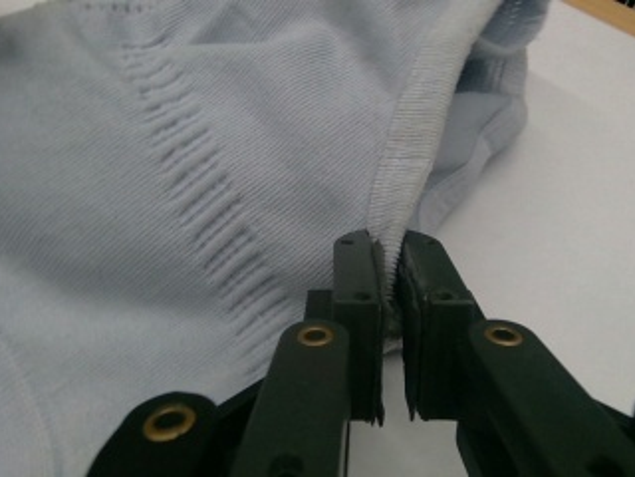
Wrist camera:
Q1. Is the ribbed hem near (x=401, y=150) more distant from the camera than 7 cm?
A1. yes

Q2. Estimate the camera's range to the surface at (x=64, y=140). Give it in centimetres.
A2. Looks like 17 cm.

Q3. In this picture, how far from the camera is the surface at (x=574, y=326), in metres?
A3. I'd estimate 0.15 m.

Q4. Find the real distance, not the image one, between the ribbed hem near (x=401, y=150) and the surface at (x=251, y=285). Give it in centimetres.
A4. Roughly 6 cm.

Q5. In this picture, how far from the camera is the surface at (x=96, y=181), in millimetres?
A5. Looks like 149 mm.

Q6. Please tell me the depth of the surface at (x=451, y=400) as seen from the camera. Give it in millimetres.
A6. Roughly 78 mm from the viewpoint.

